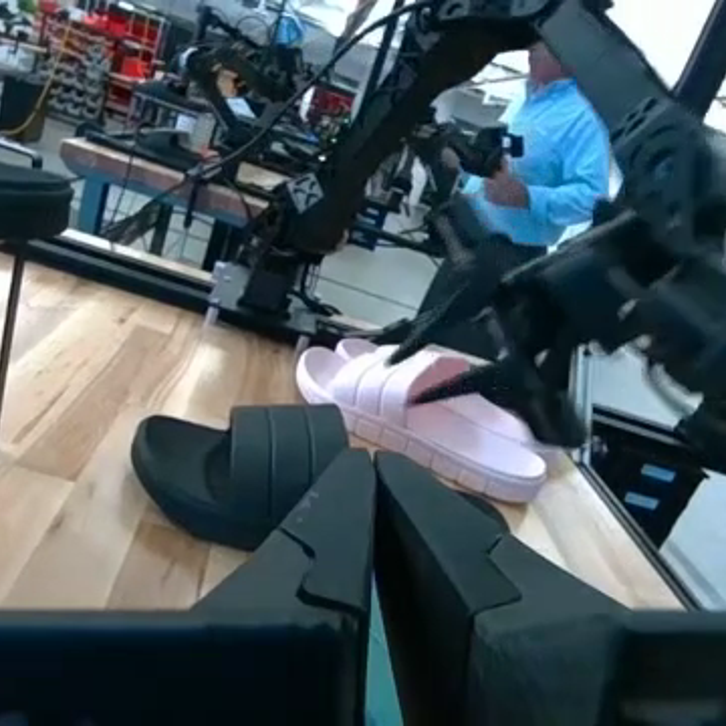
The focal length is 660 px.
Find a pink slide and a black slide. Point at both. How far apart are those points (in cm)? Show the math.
Pink slide: pixel (454, 434), depth ≈ 61.9 cm
Black slide: pixel (226, 480), depth ≈ 43.3 cm
Difference in the image plane ≈ 18.9 cm
Depth difference = 61.9 - 43.3 = 18.6 cm
Total distance = √(difference in the image plane² + depth difference²) = √(18.9² + 18.6²) = 26.5 cm
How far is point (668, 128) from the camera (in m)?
0.450
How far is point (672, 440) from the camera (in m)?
0.873
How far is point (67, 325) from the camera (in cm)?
62.0
